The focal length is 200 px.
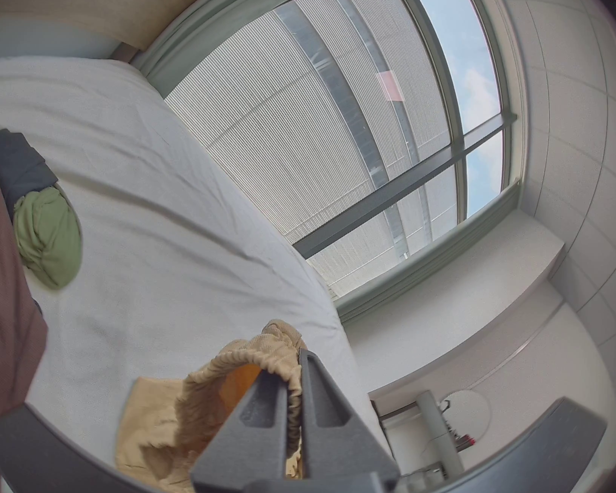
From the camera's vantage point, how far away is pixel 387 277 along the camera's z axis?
1790 millimetres

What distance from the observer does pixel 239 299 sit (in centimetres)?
47.7

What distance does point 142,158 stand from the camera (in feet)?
1.229

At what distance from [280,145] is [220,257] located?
0.867m

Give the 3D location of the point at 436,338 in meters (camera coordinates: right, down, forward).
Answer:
(1.246, 0.863, 1.588)

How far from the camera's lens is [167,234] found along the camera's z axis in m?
0.355

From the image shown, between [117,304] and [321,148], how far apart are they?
1252mm

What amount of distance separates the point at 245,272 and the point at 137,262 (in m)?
0.347

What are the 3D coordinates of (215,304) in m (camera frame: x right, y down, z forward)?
(-0.201, 0.127, 0.386)

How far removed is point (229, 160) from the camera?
1.045m

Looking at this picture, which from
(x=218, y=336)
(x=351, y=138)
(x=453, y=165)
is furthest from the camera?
(x=453, y=165)

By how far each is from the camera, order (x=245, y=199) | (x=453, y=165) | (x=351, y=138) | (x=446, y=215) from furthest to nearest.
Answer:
(x=446, y=215)
(x=453, y=165)
(x=351, y=138)
(x=245, y=199)

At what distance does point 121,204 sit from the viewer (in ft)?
0.879

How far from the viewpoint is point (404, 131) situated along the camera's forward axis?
1234 mm

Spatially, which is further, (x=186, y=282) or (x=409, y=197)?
(x=409, y=197)

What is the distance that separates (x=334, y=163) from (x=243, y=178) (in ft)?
1.956

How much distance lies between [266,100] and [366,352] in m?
2.247

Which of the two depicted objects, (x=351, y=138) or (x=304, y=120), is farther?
(x=351, y=138)

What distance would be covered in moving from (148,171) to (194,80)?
77.1 centimetres

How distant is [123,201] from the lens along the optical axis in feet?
0.908

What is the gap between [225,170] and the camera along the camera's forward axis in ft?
3.499

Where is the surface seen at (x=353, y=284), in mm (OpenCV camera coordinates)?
(456, 378, 1911)
